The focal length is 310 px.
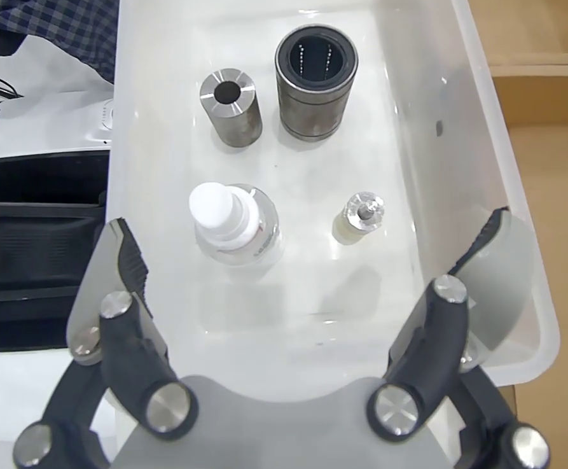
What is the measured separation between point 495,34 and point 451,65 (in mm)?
156

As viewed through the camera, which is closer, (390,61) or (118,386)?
(118,386)

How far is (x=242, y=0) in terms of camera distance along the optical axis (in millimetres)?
235

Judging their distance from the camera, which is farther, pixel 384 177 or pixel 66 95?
pixel 66 95

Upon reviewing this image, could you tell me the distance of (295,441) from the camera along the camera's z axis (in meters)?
0.057

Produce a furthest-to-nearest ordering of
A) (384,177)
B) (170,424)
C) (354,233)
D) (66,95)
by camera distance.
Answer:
(66,95) → (384,177) → (354,233) → (170,424)

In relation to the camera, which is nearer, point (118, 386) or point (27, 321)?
point (118, 386)

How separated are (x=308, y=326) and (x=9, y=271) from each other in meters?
0.571

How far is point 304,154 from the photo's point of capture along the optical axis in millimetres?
241

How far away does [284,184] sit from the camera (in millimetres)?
239

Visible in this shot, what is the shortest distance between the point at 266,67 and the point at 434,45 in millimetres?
137

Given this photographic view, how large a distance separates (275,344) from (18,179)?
2.001ft

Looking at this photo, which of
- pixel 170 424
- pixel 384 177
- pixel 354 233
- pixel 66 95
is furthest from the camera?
pixel 66 95

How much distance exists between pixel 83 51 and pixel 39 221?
0.311m

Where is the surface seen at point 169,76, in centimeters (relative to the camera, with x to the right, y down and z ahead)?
(-9.3, -12.5, 23.4)

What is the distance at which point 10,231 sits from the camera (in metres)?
0.534

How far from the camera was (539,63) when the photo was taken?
0.563 feet

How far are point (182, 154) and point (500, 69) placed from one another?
0.766ft

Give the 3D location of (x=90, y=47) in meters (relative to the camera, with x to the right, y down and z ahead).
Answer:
(-0.331, -0.314, 0.484)

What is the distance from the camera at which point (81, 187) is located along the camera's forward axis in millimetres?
600

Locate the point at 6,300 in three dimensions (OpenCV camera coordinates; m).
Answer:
(-0.468, 0.111, 0.522)

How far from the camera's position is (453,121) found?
16.6 cm

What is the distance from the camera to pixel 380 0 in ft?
0.773
